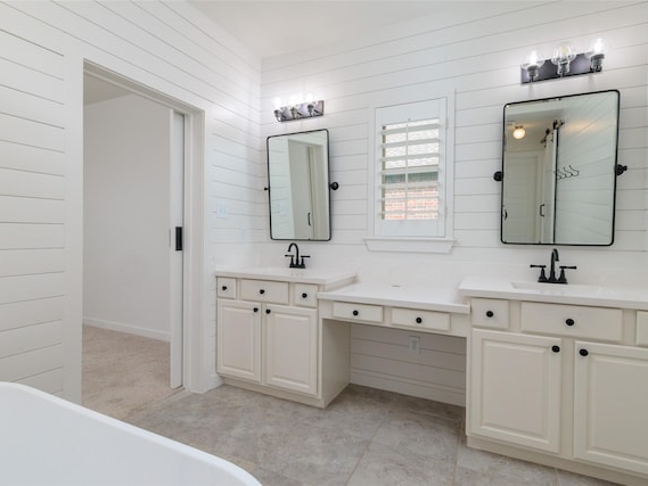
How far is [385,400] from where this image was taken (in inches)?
102

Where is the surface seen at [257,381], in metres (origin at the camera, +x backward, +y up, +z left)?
(-2.62, -1.03, 0.49)

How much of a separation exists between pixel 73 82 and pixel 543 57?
279cm

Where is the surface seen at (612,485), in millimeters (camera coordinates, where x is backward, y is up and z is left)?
(-1716, -1189, -1413)

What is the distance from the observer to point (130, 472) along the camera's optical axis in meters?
0.99

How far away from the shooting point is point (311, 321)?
242cm

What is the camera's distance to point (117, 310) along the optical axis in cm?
434

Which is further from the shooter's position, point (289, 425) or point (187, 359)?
point (187, 359)

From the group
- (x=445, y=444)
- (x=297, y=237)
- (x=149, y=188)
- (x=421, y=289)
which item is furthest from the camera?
(x=149, y=188)

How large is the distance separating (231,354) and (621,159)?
9.55 feet

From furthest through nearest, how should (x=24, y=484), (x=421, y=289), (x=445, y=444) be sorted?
(x=421, y=289) > (x=445, y=444) > (x=24, y=484)

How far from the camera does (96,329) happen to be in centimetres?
443

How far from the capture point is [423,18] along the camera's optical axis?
2.60 m

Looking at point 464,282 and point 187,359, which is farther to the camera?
point 187,359

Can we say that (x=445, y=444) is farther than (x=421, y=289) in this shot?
No

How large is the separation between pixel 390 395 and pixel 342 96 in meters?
2.40

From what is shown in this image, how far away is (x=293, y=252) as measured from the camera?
10.1ft

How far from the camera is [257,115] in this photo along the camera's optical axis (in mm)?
3241

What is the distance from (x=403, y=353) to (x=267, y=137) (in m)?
2.20

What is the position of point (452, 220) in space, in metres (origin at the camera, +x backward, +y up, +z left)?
(-2.51, 0.16, -0.92)

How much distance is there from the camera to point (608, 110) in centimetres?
210

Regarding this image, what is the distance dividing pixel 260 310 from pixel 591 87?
8.60 ft

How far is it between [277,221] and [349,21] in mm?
1677
